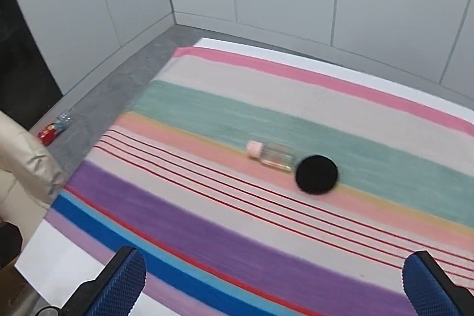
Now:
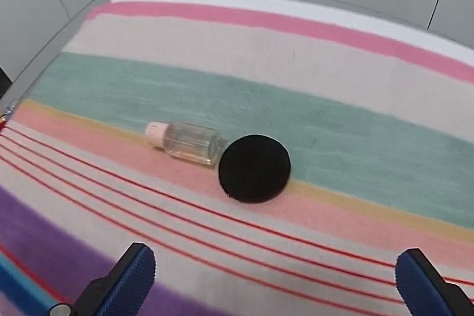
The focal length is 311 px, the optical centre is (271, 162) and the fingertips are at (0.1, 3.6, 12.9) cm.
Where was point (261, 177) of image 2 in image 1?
[320, 180]
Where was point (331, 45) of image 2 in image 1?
[366, 102]
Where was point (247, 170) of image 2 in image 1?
[311, 176]
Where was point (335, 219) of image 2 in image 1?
[366, 208]
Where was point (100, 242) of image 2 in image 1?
[211, 215]
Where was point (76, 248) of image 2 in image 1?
[191, 219]
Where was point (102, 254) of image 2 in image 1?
[214, 223]
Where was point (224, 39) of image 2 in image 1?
[292, 91]
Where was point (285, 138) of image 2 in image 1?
[336, 158]
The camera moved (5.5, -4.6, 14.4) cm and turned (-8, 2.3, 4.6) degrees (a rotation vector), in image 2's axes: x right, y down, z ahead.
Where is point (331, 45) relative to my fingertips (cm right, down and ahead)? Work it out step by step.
Match in image 1: (366, 102)
Lens distortion: too large to triangulate
Estimated depth ~ 31.0 cm
Right of the camera ~ 6.3 cm
Down from the camera ~ -12.4 cm
Offset = (right, down, depth) - fingertips = (6.3, -12.4, 31.0) - (0.1, 3.6, 12.9) = (6.2, -16.0, 18.1) cm
If I closed now, would that point be between the fingertips? no
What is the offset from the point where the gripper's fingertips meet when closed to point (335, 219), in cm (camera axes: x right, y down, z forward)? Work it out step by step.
Match in image 1: (366, 208)
Lens distortion: small
With the camera's turn undone = (366, 208) rotated by (8, -2.3, -4.6) degrees = (353, 157)
Disparity in y = 157 - 219 = -62 px
Pixels from centre = 157 - 162 = -5 px
Depth = (focal length * move down - pixels from centre * move ahead) / disparity = (311 * (-4.6) - (-5) * 14.4) / (-62) = (-1430.6 - (-72)) / (-62) = -1358.6 / (-62) = 21.9 cm
Right of the camera = (x - centre x) * depth / focal length = (335 - 271) * 21.9 / 311 = 4.5 cm
Down from the camera = (y - centre y) * depth / focal length = (219 - 162) * 21.9 / 311 = 4.0 cm
Offset = (right, down, depth) - fingertips = (4.5, 4.0, 21.9) - (0.1, 3.6, 12.9) = (4.4, 0.4, 9.0) cm
If I closed now, would that point be between the fingertips? no
